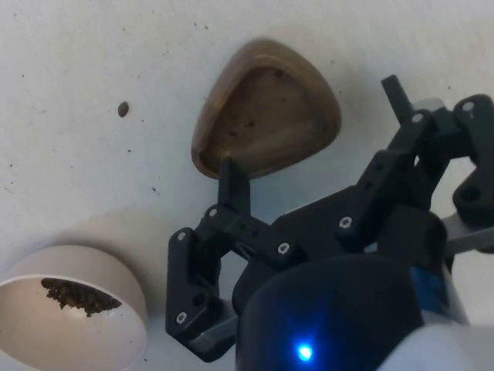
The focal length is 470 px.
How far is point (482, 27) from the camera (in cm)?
25.6
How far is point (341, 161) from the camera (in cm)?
31.0
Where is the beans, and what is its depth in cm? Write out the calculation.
Position in the image: (77, 294)
Edge pixels: (42, 287), (112, 309)
Size in the image = √((112 - 42)² + (309 - 287)²) = 73 px
Real size ≈ 5.6 cm
Depth = focal length · real size / size in the image = 470 · 5.6 / 73 = 36.1 cm
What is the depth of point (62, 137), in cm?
30.4
